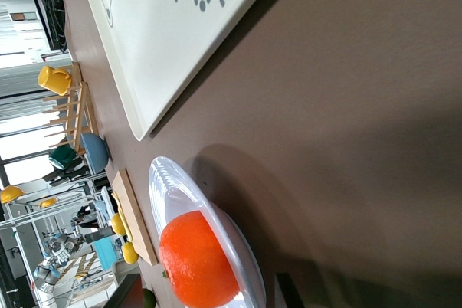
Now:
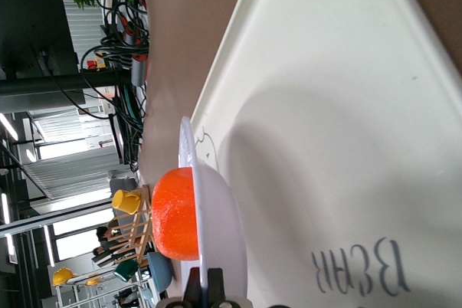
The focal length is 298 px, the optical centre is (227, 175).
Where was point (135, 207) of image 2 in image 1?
[65, 86]
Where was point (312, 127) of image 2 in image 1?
out of view
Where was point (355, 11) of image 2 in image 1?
out of view
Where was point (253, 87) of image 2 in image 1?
out of view
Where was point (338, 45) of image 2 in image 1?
out of view
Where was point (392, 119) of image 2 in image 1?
out of view
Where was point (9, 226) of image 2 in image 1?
out of view
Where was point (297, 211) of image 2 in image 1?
out of view
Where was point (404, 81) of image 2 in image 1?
out of view
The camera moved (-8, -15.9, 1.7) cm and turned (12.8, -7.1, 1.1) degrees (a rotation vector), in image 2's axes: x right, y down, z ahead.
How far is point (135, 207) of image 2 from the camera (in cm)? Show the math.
Match in image 1: (65, 86)
Lens distortion: small
Without the rotation = (65, 86) rotated by (-12.8, 7.1, -1.1) degrees = (114, 160)
Shift in y = 160 - 207 = -47 px
Pixels from centre = 160 - 175 = -15 px
Depth = (focal length * move down - pixels from centre * move ahead) / shift = (298 * (-15.9) - (-15) * 1.7) / (-47) = (-4738.2 - (-25.5)) / (-47) = -4712.7 / (-47) = 100.3 cm
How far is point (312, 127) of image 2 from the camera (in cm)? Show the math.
Match in image 1: out of view, so can't triangulate
Depth: about 18.4 cm
